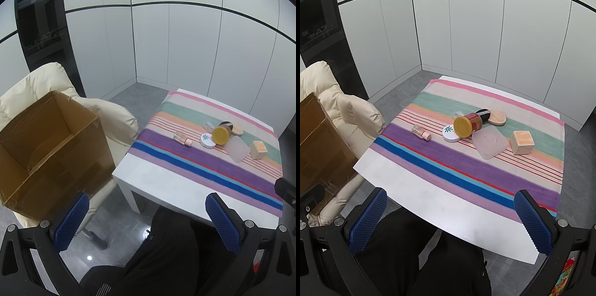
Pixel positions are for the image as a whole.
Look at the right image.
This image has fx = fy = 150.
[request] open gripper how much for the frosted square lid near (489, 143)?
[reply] ~8.2 cm.
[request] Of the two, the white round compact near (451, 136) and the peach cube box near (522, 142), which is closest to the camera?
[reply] The peach cube box.
